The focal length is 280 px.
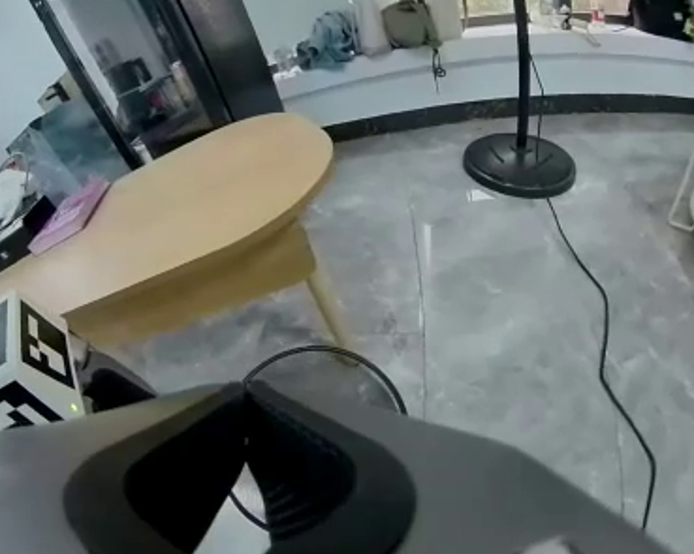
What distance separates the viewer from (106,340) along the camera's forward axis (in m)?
0.346

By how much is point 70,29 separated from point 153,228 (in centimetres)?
69.3

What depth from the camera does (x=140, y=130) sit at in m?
0.617

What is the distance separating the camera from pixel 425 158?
1174 mm

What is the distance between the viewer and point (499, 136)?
111.4cm

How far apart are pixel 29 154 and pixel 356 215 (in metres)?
1.793

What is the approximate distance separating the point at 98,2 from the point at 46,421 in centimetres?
86.7

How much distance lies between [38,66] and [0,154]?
1.473m

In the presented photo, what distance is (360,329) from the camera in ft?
2.381

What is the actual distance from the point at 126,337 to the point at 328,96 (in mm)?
1338

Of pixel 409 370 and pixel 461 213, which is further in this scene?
pixel 461 213

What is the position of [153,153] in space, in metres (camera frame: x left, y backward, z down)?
(0.572, -0.680, -0.384)

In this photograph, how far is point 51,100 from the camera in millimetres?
911

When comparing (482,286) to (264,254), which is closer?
(264,254)

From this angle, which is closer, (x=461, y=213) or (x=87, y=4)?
(x=87, y=4)

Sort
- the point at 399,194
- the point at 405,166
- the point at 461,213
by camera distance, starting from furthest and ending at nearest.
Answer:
the point at 405,166 > the point at 399,194 > the point at 461,213

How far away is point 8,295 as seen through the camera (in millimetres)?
97

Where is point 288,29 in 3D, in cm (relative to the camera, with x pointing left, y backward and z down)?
(20.2, -113.6, -125.7)

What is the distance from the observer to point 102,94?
0.497 m

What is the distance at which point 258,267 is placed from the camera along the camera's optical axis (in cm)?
35.8

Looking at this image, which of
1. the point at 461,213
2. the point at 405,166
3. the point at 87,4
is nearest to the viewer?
the point at 87,4

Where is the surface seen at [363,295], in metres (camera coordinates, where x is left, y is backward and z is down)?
(-0.046, -0.790, 0.050)

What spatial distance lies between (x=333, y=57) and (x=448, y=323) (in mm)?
1156
